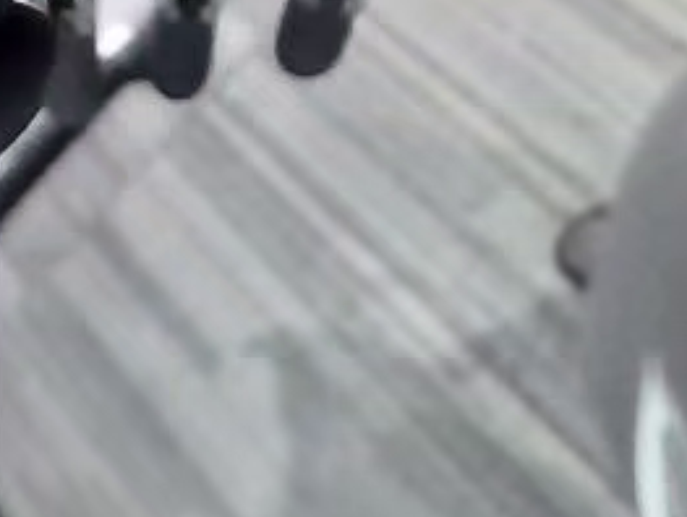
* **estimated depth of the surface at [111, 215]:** 68.5 cm.
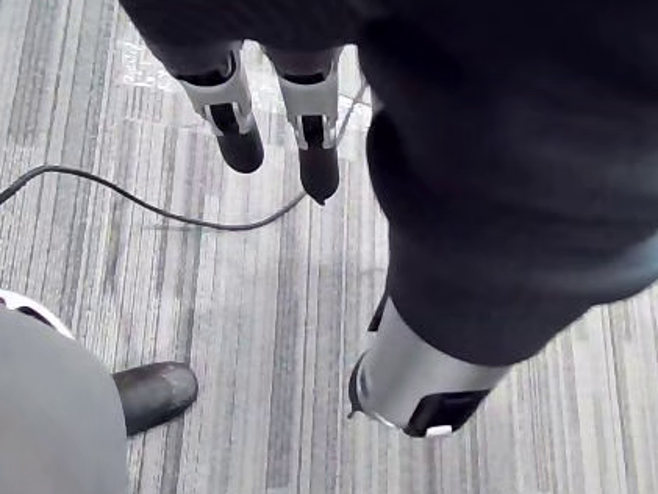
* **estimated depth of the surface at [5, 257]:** 58.6 cm.
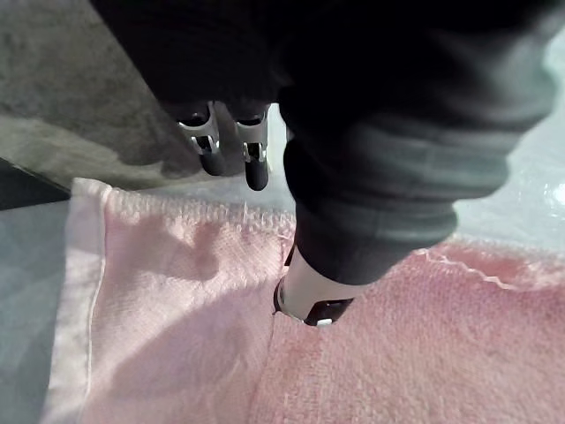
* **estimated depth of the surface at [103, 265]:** 14.5 cm.
